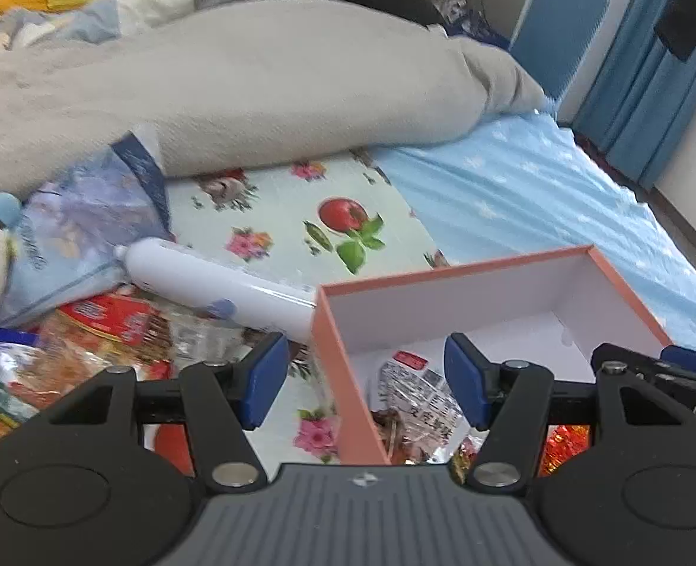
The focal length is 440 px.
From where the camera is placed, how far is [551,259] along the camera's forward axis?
0.46 m

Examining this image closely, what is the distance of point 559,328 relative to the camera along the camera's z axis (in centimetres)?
52.7

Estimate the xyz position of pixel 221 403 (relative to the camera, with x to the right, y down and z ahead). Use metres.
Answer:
(-0.026, 0.025, 0.086)

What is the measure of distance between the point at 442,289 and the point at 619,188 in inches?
27.13

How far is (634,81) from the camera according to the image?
6.028 feet

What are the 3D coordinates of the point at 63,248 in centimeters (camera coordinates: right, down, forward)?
(-30.9, -2.9, 40.9)

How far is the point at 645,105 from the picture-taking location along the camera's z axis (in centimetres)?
178.9

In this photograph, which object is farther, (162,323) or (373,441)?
(162,323)

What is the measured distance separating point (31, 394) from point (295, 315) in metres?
0.27

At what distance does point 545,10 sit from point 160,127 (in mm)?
1716

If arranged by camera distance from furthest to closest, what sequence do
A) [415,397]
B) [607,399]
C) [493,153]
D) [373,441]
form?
[493,153], [415,397], [373,441], [607,399]

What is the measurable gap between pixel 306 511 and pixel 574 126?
2.76m

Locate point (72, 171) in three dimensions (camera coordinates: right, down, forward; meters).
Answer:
(-0.329, -0.123, 0.441)

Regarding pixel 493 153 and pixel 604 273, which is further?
pixel 493 153

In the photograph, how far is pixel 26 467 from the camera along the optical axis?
55 millimetres

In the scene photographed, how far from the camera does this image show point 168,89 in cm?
58.7

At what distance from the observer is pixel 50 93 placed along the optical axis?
1.781 ft

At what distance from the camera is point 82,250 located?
425 millimetres

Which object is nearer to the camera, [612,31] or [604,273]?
[604,273]

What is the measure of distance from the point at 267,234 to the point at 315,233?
0.06 metres

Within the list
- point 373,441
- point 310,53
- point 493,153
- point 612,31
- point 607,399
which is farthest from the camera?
point 612,31

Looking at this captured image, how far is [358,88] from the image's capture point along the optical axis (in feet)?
2.21

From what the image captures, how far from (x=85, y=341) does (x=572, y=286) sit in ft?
1.83
